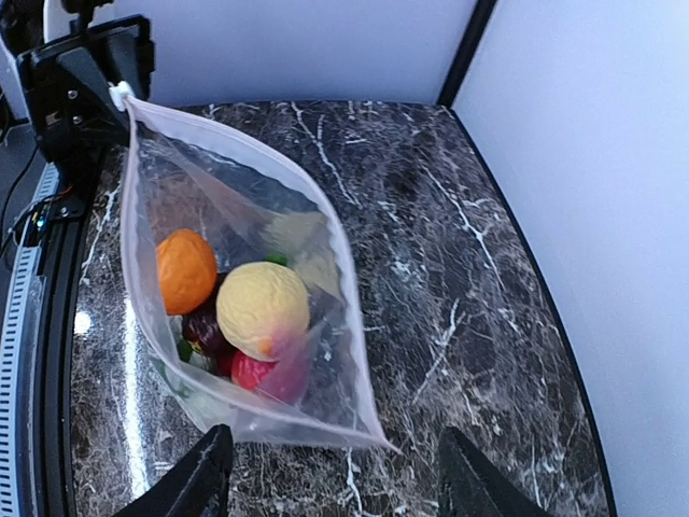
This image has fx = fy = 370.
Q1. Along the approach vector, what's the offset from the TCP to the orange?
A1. 18.3 centimeters

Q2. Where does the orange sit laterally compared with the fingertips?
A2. left: 11.6 centimeters

